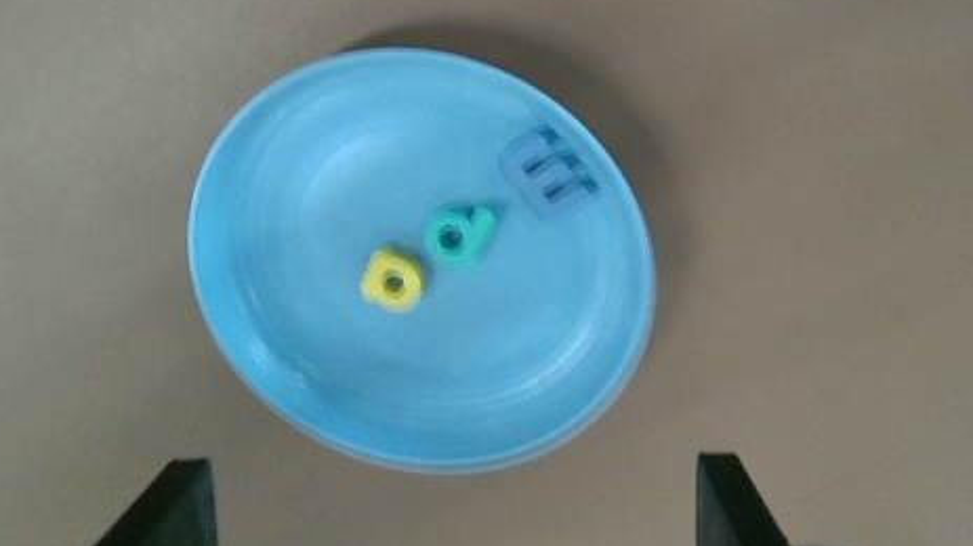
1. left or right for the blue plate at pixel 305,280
I'm going with left.
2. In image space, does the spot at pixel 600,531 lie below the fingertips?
Yes.
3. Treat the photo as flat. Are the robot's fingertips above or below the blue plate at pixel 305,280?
The robot's fingertips appear below the blue plate at pixel 305,280 in the photo.
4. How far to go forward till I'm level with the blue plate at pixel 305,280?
I'd say 203 millimetres.
